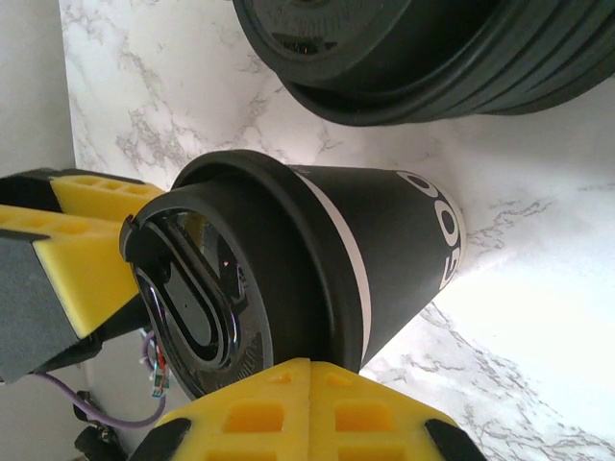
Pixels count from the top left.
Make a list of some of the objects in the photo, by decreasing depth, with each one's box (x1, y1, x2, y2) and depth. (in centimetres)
1. black coffee cup: [121, 151, 465, 397]; 8.9 cm
2. stacked black cup lids: [234, 0, 615, 126]; 6.9 cm

